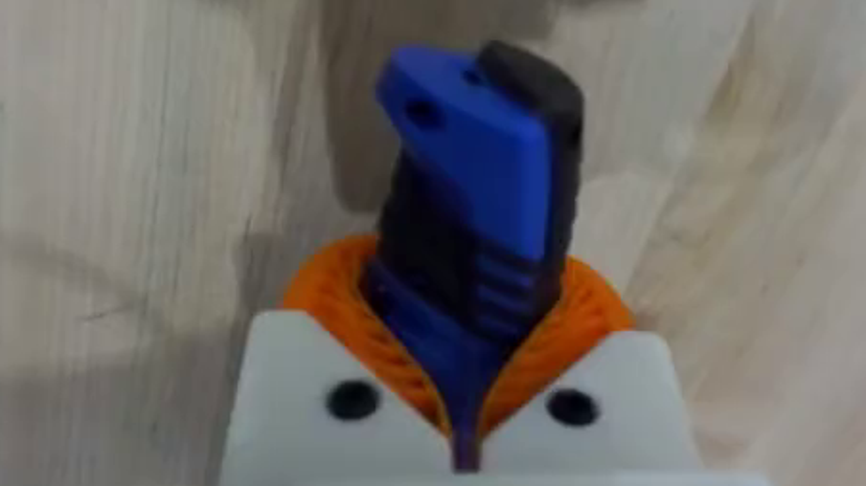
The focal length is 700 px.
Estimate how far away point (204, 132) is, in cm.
21.7
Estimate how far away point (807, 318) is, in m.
0.28
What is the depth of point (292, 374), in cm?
14.7
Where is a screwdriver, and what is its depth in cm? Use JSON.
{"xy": [476, 205], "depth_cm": 16.2}
